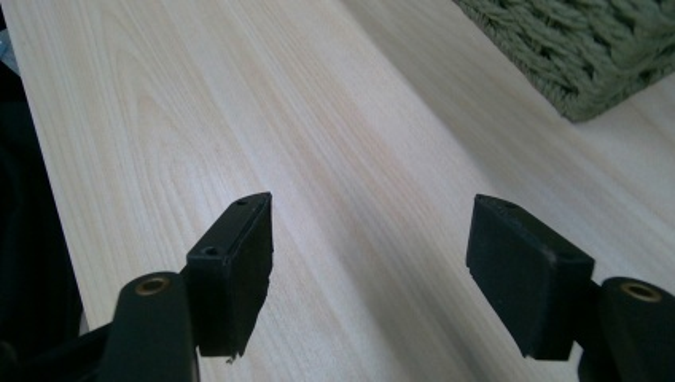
Question: What depth does the camera see the basket located at (588, 54) at? (in m)
Answer: 0.115 m

Question: In this picture, how far from the camera is the spot at (586, 16)? (in m)
Answer: 0.109 m

Question: Under 0.08 m from the camera, the spot at (182, 115)? Reply YES or NO.
Answer: NO

Question: What's the camera's distance to the spot at (604, 169)? (in m)
Answer: 0.133 m

Question: i need the depth for the spot at (88, 214)
(in m)
Answer: 0.184 m

